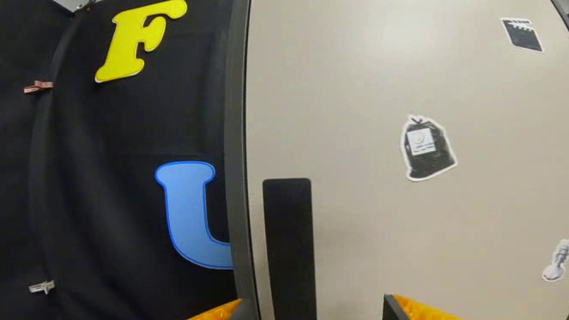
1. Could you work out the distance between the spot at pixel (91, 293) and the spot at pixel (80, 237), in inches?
7.9 inches.
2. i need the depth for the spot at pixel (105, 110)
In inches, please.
26.8 inches.
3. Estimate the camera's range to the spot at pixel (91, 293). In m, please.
0.604 meters.
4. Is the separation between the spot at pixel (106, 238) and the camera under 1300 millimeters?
Yes.
